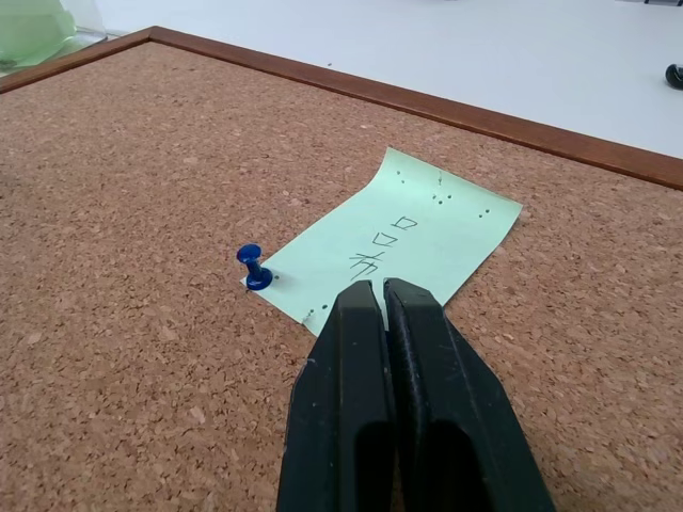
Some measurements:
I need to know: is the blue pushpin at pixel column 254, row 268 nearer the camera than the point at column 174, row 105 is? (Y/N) Y
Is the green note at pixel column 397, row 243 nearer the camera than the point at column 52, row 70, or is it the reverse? The green note at pixel column 397, row 243 is closer to the camera.
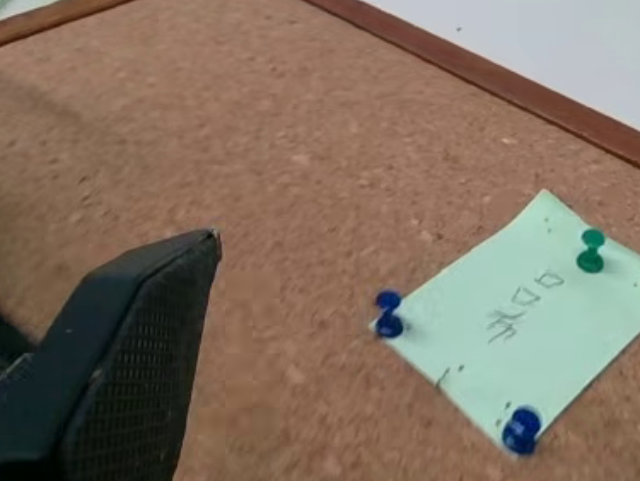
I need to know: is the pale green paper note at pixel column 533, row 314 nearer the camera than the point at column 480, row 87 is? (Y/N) Y
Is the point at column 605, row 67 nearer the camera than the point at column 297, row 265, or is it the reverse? The point at column 297, row 265 is closer to the camera.
